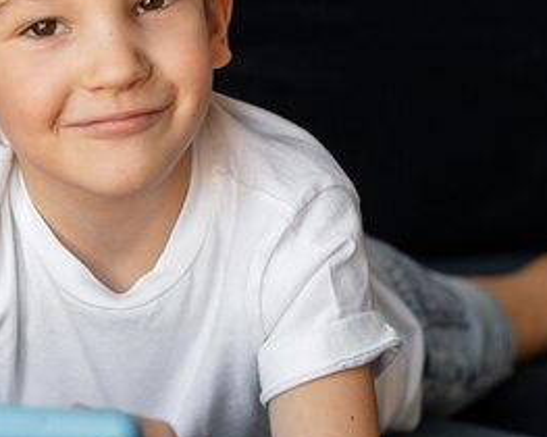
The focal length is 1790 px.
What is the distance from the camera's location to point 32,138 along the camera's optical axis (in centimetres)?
113

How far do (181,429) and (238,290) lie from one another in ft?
0.38

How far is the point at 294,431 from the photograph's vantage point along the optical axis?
1.16m

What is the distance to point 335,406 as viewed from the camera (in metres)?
1.16

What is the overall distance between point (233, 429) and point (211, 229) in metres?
0.15

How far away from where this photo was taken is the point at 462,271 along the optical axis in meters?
1.97

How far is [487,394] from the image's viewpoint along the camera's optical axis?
1.65 metres

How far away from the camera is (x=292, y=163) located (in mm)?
1284

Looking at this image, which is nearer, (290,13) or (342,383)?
(342,383)

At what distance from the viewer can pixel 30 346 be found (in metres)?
1.28

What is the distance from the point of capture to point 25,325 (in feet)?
4.17

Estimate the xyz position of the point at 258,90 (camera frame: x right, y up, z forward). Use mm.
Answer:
(-16, 138, 1928)

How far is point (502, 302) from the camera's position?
1735 mm

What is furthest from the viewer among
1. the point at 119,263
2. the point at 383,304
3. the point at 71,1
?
the point at 383,304

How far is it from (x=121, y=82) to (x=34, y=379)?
302mm

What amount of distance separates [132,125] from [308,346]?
0.19 m

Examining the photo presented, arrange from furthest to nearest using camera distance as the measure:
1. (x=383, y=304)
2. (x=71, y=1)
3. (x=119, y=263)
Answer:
(x=383, y=304)
(x=119, y=263)
(x=71, y=1)

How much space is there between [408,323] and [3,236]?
408 mm

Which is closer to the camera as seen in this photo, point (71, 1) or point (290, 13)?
point (71, 1)

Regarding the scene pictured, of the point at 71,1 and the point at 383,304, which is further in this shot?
the point at 383,304

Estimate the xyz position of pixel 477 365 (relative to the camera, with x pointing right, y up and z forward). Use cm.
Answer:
(18, -13, 159)

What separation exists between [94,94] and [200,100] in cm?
7

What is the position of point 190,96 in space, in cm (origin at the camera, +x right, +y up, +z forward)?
(-5, 8, 112)
